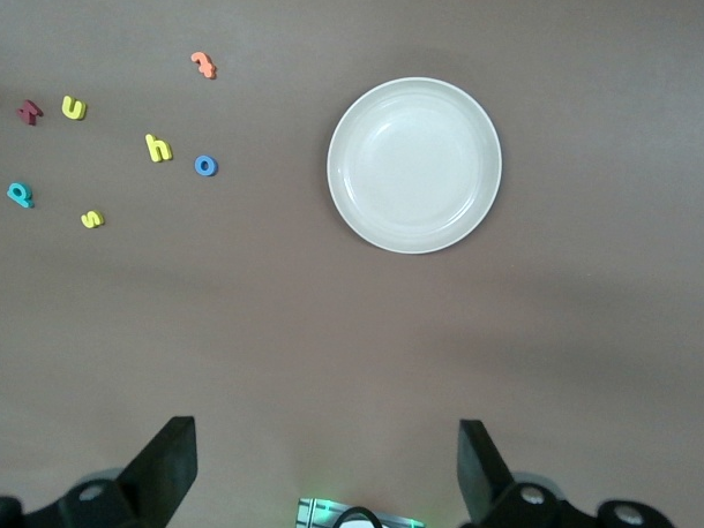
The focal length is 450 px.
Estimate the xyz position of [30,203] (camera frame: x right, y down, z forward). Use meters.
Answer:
(-0.435, -0.082, 0.607)

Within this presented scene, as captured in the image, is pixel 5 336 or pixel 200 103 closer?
pixel 200 103

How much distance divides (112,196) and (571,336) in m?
0.624

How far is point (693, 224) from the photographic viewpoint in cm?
51.0

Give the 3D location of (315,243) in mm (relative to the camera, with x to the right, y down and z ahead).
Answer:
(-46, -26, 574)

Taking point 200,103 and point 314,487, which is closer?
point 200,103

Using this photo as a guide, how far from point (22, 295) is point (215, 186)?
0.346 metres

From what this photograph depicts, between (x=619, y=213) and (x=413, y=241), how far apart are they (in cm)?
24.3

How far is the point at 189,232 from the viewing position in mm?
592

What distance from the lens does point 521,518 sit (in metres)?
0.096

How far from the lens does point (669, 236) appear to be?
51.6cm

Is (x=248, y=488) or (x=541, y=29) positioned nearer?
(x=541, y=29)

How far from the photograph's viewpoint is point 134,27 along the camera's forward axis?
53.1cm

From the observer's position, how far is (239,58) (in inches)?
20.69

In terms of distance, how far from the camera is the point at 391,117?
516mm

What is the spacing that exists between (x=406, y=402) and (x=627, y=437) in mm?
299

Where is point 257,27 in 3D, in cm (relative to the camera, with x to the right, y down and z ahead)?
(-10.8, -27.3, 51.4)

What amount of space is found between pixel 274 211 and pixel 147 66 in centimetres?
22.9

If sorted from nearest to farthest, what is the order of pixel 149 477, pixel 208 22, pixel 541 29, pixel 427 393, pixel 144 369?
1. pixel 149 477
2. pixel 541 29
3. pixel 208 22
4. pixel 427 393
5. pixel 144 369

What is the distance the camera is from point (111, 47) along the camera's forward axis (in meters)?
0.540

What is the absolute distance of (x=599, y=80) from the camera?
484 millimetres

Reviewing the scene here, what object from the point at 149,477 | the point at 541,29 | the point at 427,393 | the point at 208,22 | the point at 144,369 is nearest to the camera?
the point at 149,477

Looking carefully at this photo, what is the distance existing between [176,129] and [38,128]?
187 mm
